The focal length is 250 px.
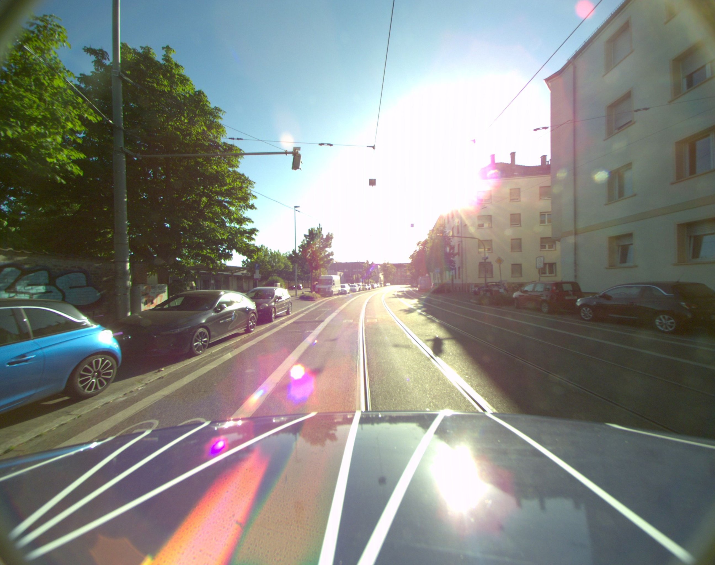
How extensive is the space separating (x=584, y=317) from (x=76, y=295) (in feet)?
54.2

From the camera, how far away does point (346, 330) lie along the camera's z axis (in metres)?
9.05

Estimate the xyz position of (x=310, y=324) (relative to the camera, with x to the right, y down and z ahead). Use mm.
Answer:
(-2029, 1629, 10556)

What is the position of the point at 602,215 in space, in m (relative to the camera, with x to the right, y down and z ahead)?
(12.17, -3.51, 12.54)

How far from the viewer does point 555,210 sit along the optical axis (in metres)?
15.2

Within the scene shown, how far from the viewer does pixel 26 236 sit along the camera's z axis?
9335mm

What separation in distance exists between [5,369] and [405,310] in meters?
13.5

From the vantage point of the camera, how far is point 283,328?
9.88m

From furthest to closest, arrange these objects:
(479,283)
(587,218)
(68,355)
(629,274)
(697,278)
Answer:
1. (479,283)
2. (587,218)
3. (629,274)
4. (697,278)
5. (68,355)

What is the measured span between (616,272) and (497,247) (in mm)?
21019

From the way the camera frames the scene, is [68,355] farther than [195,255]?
No

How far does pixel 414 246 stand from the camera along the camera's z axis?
51.0 metres

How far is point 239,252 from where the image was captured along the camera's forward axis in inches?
474

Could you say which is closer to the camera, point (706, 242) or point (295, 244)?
point (706, 242)

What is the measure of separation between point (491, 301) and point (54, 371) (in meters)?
18.6

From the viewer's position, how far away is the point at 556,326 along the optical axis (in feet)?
29.3

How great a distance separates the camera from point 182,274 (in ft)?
40.5

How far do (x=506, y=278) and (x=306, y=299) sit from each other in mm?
25103

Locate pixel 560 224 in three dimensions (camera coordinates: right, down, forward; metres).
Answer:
(12.09, -3.63, 15.05)

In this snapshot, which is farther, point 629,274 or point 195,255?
point 195,255

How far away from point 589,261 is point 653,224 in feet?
10.6

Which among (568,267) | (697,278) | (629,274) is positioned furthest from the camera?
(568,267)

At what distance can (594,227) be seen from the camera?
1293 centimetres
